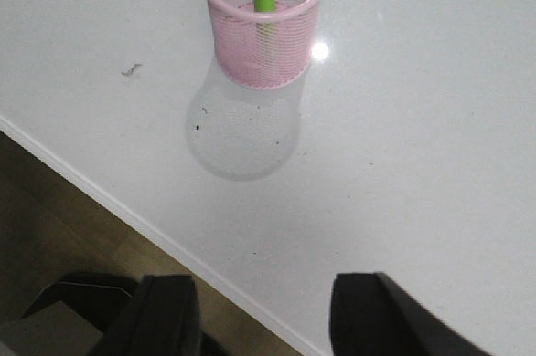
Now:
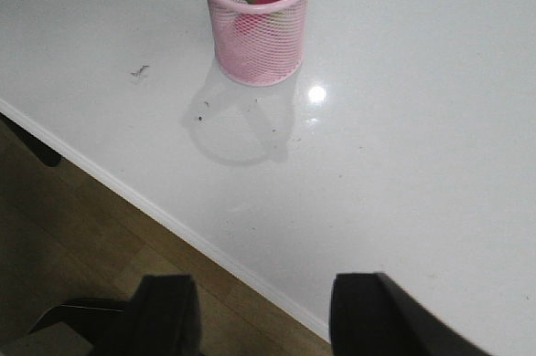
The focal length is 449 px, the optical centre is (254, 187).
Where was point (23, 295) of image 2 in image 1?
[21, 268]
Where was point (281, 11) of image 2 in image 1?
[288, 20]
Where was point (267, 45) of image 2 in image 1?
[273, 51]
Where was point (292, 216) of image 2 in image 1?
[296, 239]
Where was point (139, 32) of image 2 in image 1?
[130, 25]
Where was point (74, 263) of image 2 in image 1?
[71, 237]
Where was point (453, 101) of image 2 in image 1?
[475, 111]
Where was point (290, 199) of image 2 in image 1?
[295, 219]
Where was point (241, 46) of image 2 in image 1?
[244, 51]
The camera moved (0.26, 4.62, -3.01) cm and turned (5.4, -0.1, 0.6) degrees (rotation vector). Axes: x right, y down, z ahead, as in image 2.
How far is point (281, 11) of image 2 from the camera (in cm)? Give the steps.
In image 1: (288, 20)
Lens distortion: small
Corrected for the turn = (288, 20) rotated by (-5.4, 0.1, -0.6) degrees = (286, 66)
Parallax in y = 66 − 11 = 55 px
Pixels from centre = 66 − 187 = -121 px
Depth = (focal length × move down − pixels from centre × move ahead) ÷ parallax = (449 × 4.62 − (-121) × (-3.01)) ÷ 55 = (2074.38 − 364.21) ÷ 55 = 1710.17 ÷ 55 = 31.1 cm
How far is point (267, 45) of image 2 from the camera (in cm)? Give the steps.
In image 1: (273, 51)
Lens distortion: small
Corrected for the turn = (273, 51) rotated by (-5.4, 0.1, -0.6) degrees = (272, 96)
Parallax in y = 96 − 45 = 51 px
Pixels from centre = 96 − 187 = -91 px
Depth = (focal length × move down − pixels from centre × move ahead) ÷ parallax = (449 × 4.62 − (-91) × (-3.01)) ÷ 51 = (2074.38 − 273.91) ÷ 51 = 1800.47 ÷ 51 = 35.3 cm
